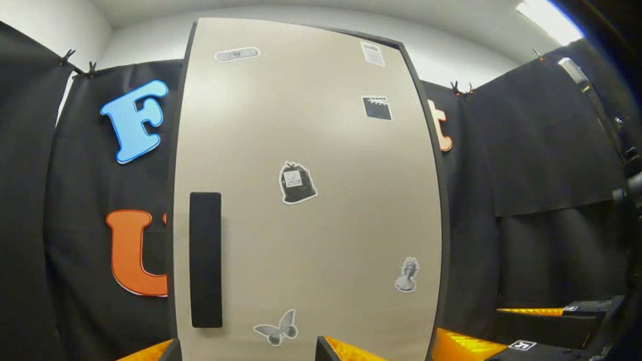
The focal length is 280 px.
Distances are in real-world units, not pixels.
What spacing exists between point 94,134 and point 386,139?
90.4 cm

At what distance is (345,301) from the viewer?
0.30 m

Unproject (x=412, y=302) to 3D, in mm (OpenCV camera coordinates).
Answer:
(135, 178, 323)

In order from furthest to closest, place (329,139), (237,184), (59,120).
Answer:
(59,120), (329,139), (237,184)

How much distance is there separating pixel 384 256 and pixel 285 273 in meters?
0.13

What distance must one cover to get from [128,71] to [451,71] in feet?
5.18

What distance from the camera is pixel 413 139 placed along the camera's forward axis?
394mm

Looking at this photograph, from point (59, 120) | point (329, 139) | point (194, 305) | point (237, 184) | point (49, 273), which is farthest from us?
point (59, 120)

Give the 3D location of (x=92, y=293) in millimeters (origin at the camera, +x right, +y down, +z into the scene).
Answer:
(-662, 361, 515)

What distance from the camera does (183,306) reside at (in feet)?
0.78

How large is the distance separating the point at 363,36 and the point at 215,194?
423 millimetres

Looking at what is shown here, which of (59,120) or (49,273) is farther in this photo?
(59,120)

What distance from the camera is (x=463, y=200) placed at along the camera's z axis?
3.293 ft

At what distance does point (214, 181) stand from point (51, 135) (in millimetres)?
824

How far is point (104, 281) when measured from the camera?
1.780ft

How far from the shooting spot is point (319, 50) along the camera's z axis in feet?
1.30

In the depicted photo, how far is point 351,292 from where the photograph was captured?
301 mm

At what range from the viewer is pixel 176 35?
914 mm

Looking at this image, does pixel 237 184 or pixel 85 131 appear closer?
pixel 237 184

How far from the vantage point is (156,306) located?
0.57 meters

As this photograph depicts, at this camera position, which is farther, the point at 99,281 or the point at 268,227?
the point at 99,281

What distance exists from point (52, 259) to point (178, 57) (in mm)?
959

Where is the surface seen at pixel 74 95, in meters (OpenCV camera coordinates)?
(-0.878, -0.439, 0.660)
